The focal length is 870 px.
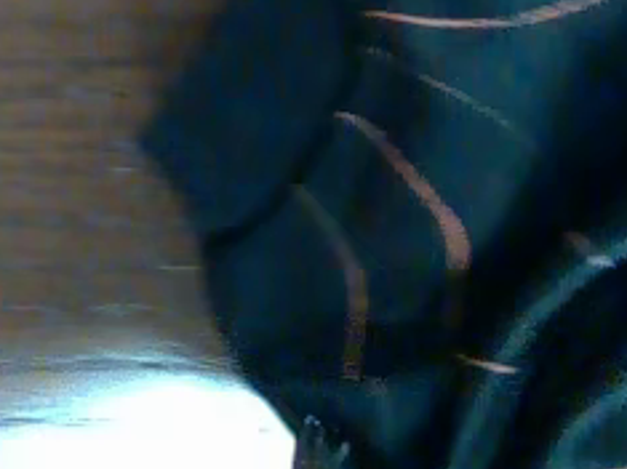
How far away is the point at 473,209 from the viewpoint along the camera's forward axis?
0.337ft

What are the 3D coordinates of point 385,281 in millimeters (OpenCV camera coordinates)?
(8, 5, 102)

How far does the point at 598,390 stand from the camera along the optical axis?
108 millimetres

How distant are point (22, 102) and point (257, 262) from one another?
3.3 cm

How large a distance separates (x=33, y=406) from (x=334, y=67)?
0.178 ft

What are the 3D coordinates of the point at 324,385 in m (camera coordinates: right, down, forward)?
(0.001, 0.017, 0.105)

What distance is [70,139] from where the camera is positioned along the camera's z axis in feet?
0.32

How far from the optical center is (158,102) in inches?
3.85

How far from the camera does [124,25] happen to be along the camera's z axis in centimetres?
9.4

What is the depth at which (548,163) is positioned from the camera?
0.10 meters

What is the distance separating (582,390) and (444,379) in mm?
16

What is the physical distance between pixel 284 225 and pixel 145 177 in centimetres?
1.7

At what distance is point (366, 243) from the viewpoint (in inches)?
3.98

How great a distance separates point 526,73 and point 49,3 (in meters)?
0.05

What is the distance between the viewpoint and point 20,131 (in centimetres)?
9.4

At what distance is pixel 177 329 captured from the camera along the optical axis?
0.348 ft

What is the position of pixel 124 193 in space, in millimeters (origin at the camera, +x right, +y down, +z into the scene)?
(-22, -5, 100)

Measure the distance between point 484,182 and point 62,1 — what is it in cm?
5.1
